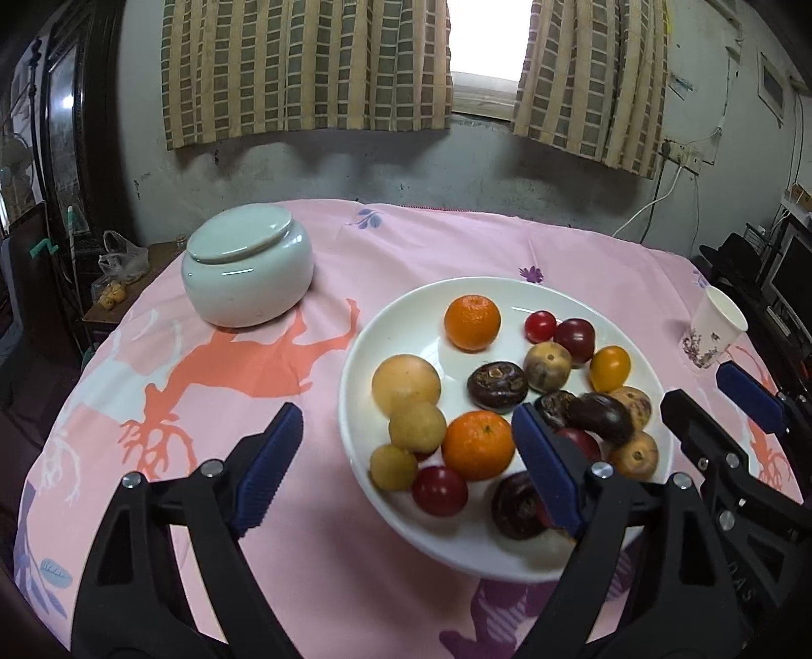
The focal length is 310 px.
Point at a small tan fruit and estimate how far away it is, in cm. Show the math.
Position in the image: (417, 427)
Endpoints: (390, 413), (444, 437)
Size in pixels = sqrt((444 - 390)^2 + (437 - 413)^2) = 59 px
Real size: about 3.1 cm
Depth = focal length * real size / size in pixels = 310 * 3.1 / 59 = 16.3 cm
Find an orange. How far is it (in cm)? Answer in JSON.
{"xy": [478, 444], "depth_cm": 16.0}
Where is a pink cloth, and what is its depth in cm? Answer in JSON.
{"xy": [304, 557], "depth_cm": 13.3}
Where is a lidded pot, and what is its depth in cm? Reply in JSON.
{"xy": [247, 268], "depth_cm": 23.3}
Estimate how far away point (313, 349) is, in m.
0.25
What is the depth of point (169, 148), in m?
0.69
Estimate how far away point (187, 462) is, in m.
0.16
